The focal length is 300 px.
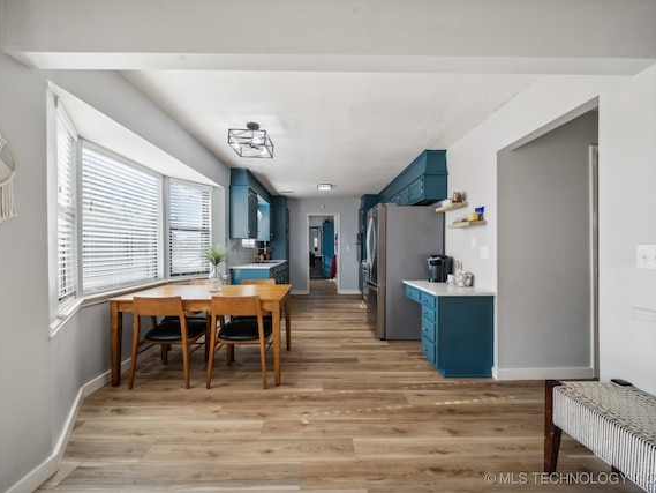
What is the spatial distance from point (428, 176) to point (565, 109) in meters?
1.91

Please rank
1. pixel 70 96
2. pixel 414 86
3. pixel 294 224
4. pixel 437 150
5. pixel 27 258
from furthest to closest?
1. pixel 294 224
2. pixel 437 150
3. pixel 414 86
4. pixel 70 96
5. pixel 27 258

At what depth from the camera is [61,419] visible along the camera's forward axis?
1.87 meters

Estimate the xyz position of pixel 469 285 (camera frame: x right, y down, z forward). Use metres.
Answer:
(1.52, 0.42, 3.19)

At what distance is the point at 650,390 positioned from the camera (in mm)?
1495

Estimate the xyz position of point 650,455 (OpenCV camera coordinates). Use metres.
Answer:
(1.20, 0.77, 1.11)

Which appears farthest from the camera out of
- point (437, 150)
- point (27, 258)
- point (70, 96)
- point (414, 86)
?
point (437, 150)

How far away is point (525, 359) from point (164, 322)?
3.48 metres

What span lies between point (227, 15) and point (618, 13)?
190 cm

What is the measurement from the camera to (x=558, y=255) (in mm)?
2728

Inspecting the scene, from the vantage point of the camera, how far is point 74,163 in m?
2.47

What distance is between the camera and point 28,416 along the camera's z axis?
1488 millimetres

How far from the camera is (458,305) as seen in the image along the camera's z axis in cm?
284

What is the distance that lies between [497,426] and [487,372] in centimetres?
86

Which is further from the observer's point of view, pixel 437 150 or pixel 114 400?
pixel 437 150

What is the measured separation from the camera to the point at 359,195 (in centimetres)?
757

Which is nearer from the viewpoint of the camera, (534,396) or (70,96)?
(70,96)

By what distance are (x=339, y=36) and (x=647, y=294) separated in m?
2.02

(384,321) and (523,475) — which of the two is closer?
(523,475)

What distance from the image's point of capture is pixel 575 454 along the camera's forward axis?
1.80 meters

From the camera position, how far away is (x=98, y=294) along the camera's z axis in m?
2.64

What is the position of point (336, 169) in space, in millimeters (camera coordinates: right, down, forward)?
(133, -1273, 4860)

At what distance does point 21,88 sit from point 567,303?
418 centimetres
